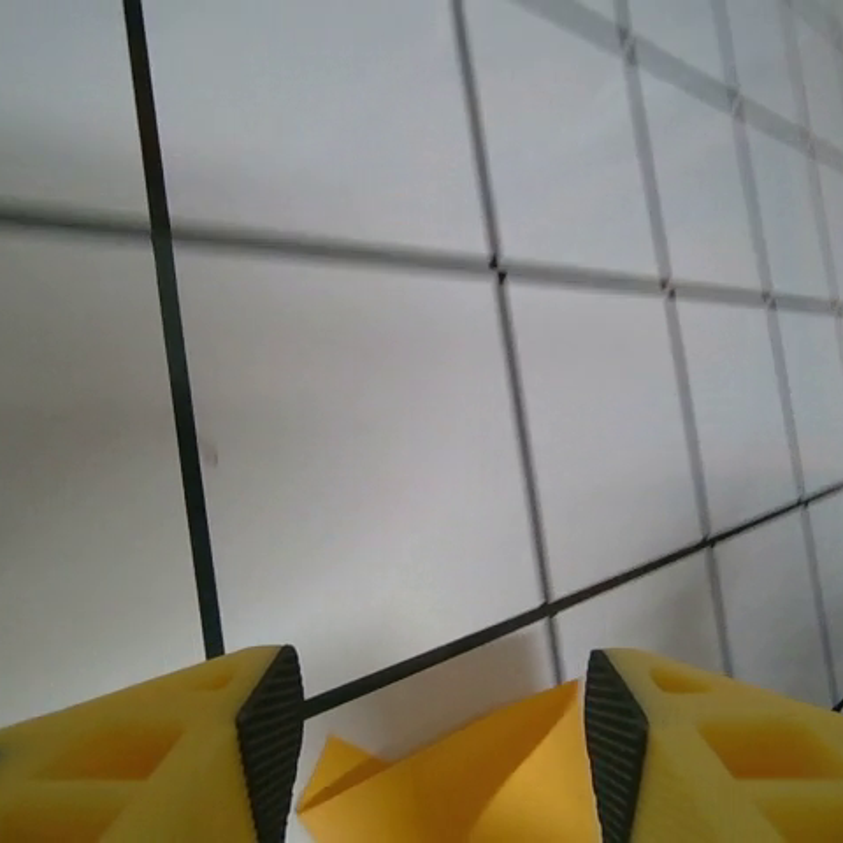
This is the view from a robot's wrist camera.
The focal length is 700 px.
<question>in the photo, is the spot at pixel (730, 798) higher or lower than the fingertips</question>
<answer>lower</answer>
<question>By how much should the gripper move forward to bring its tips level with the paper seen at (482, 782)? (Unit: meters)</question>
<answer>0.039 meters</answer>
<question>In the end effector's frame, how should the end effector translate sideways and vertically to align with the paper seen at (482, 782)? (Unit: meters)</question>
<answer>right 0.010 meters / down 0.074 meters</answer>
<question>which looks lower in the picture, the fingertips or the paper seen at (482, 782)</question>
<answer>the paper seen at (482, 782)</answer>
